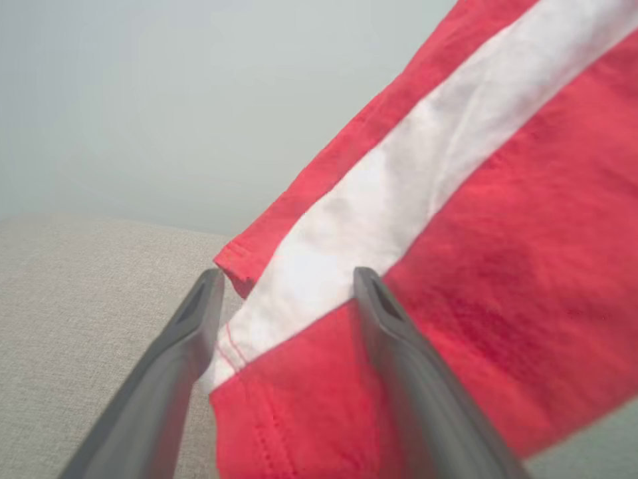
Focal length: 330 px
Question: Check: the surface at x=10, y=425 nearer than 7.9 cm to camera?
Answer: No

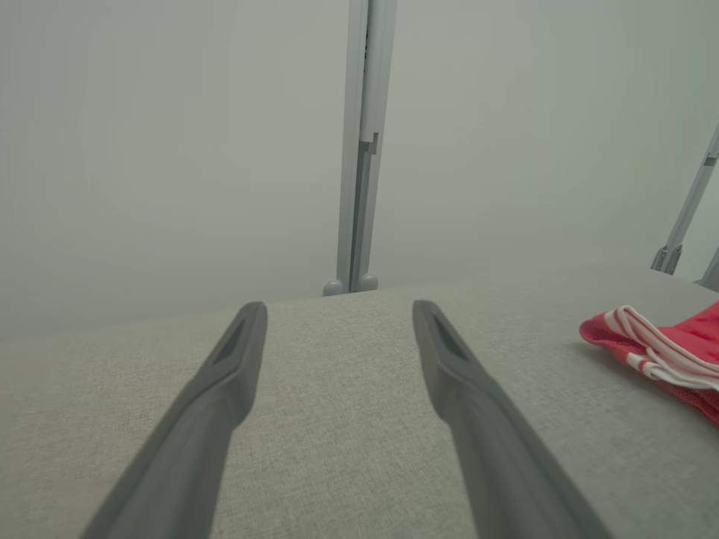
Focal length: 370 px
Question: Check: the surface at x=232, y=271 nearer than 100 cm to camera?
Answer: Yes

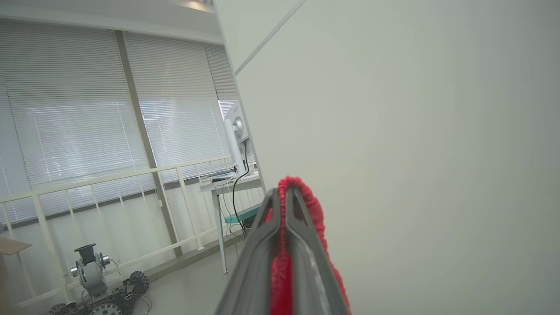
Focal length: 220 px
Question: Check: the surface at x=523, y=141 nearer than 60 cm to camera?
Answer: Yes

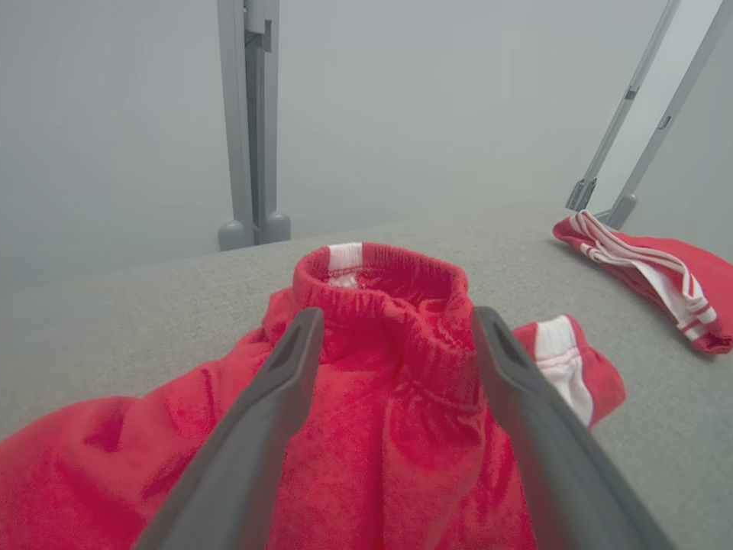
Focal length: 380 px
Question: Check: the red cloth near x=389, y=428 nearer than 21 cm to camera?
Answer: Yes

